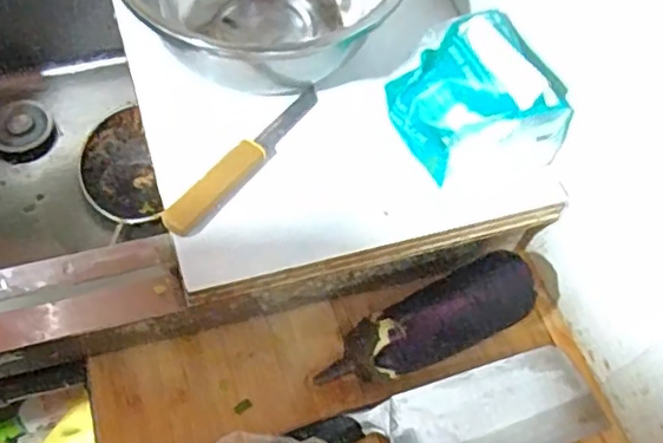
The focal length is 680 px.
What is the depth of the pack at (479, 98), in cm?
51.6
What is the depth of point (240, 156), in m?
0.52
